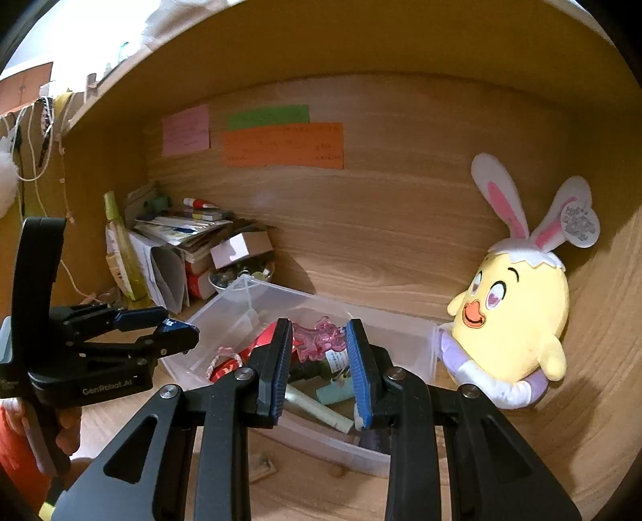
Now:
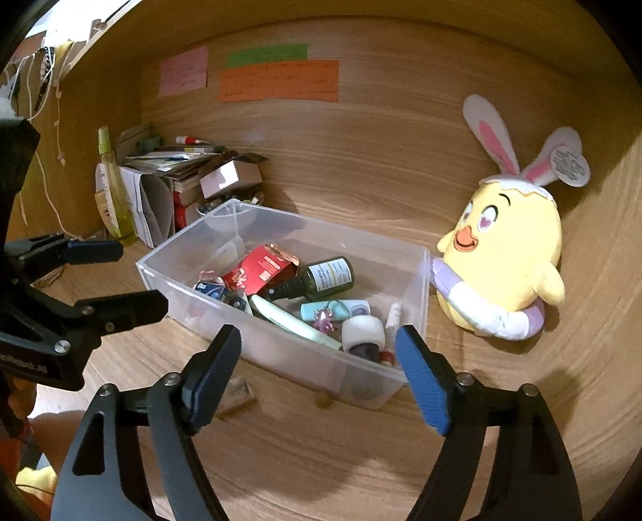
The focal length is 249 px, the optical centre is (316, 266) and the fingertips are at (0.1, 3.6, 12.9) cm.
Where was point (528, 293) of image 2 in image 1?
[532, 364]
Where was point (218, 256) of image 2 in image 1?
[234, 330]
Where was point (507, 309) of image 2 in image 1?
[510, 382]
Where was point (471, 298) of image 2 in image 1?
[477, 376]
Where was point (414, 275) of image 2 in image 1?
[423, 346]
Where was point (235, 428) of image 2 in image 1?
[258, 494]
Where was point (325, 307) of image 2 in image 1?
[339, 387]
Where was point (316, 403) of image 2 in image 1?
[330, 473]
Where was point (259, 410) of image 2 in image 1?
[279, 480]
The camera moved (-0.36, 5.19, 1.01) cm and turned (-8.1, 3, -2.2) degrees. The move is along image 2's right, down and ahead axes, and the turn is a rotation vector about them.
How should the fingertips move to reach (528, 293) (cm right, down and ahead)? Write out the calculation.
In image 1: (532, 364)
Lens distortion: too large to triangulate
Depth ≈ 16.6 cm
Right of the camera ≈ 19.6 cm
Down from the camera ≈ 2.5 cm
From the fingertips = (right, down, depth) - fingertips = (19.6, 2.5, 16.6) - (0.1, 3.6, 12.9) = (19.5, -1.1, 3.7) cm
Is that point where the fingertips would close? no
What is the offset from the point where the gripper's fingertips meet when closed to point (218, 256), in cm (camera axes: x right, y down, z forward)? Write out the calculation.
In image 1: (234, 330)
Lens distortion: too large to triangulate
Depth ≈ 31.5 cm
Right of the camera ≈ -13.1 cm
Down from the camera ≈ -1.3 cm
From the fingertips = (right, down, depth) - fingertips = (-13.1, -1.3, 31.5) - (0.1, 3.6, 12.9) = (-13.2, -4.9, 18.6) cm
Is that point where the fingertips would close? no
